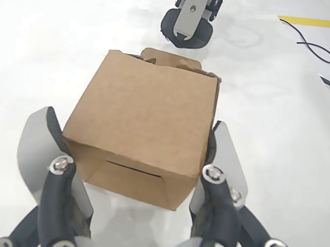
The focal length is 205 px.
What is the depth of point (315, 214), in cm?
17.8
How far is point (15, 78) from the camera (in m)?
0.241
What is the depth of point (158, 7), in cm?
34.5
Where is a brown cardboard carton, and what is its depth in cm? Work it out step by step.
Location: (142, 133)
Edge pixels: (77, 102), (207, 143)
Span in the image = sqrt((207 - 77)**2 + (143 - 102)**2) = 136 px
Physical span ~ 8.0 cm
Depth = focal length * physical span / span in the image = 205 * 8.0 / 136 = 12.1 cm
